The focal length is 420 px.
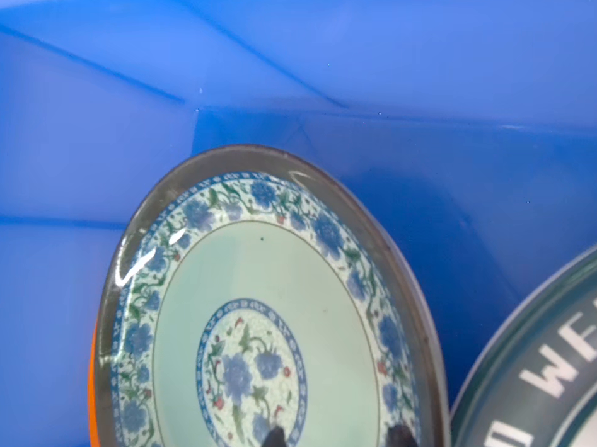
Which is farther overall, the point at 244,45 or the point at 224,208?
the point at 224,208

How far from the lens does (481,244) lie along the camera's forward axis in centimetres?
13.5

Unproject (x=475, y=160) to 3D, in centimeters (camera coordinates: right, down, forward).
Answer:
(6.0, -2.0, 13.7)

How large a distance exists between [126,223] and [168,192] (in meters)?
0.040

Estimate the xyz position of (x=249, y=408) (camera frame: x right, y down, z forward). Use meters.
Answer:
(-0.016, 0.062, 0.156)

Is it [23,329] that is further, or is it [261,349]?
[23,329]

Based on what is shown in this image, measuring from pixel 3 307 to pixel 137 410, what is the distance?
0.206 feet

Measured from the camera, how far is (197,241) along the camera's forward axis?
17.0cm

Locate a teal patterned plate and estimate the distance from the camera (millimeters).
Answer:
[251, 298], 157 millimeters

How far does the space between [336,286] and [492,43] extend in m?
0.077

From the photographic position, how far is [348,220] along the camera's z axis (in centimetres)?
12.2

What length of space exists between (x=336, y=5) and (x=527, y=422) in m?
0.105

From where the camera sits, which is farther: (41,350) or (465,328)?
(41,350)

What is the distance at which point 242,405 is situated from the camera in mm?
158

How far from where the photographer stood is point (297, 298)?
0.144 metres

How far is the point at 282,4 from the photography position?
8.6 centimetres

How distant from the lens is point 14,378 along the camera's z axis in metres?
0.175

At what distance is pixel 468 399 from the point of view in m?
0.109
